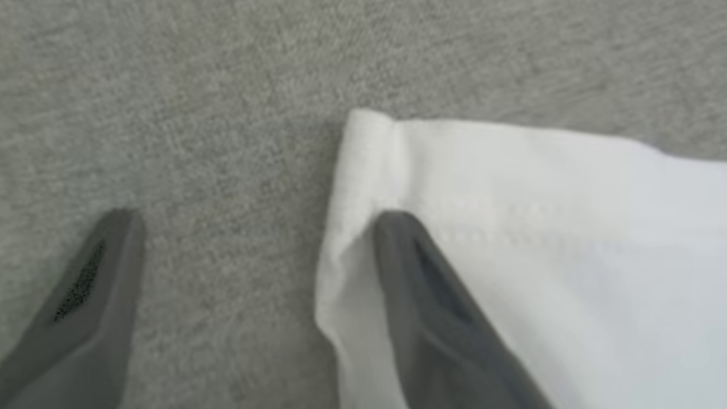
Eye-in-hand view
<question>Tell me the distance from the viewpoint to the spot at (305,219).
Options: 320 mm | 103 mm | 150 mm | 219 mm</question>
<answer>103 mm</answer>
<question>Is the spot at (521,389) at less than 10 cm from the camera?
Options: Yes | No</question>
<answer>Yes</answer>
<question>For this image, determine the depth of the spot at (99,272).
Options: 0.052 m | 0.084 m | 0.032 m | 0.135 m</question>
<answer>0.084 m</answer>
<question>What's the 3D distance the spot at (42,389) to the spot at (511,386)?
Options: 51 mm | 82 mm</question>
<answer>51 mm</answer>
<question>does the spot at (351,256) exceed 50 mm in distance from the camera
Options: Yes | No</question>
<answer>Yes</answer>
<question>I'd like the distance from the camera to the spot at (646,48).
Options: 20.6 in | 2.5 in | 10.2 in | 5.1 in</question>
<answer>5.1 in</answer>
